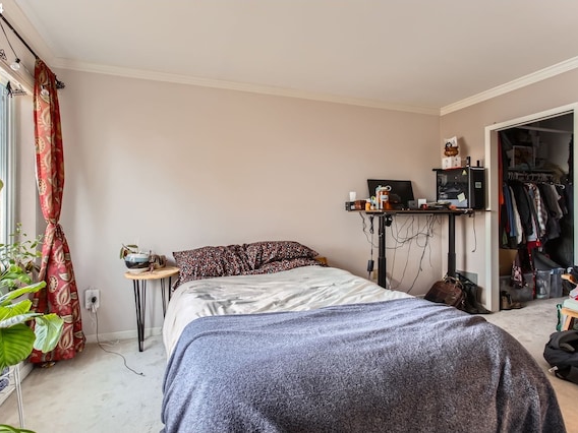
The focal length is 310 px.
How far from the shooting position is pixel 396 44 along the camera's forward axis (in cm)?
244

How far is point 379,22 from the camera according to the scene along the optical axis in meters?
2.15

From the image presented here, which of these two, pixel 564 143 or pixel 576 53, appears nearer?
pixel 576 53

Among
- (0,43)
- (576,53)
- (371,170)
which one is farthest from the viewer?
(371,170)

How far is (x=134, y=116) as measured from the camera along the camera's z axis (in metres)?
2.79

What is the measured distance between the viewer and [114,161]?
2.74 metres

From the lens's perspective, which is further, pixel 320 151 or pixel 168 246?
pixel 320 151

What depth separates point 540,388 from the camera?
4.12ft

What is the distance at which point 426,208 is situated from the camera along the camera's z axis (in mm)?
3546

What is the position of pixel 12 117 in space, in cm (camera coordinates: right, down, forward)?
(-201, -72, 222)

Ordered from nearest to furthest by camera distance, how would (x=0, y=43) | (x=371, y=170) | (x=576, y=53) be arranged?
(x=0, y=43) < (x=576, y=53) < (x=371, y=170)

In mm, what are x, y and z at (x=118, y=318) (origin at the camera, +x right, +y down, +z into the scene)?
(-1527, 914, 2755)

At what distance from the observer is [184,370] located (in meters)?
1.16

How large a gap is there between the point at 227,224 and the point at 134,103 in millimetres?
1384

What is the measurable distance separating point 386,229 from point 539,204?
6.10 ft

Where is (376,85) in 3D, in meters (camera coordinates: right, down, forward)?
(0.91, -1.37, 3.27)

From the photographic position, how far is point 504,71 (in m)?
2.95

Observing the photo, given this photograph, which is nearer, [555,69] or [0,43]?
[0,43]

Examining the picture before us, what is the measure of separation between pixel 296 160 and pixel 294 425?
274cm

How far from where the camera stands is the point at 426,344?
1216mm

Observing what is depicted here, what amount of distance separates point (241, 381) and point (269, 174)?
247cm

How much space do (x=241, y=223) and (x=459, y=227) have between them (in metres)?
2.69

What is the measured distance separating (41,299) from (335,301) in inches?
82.9
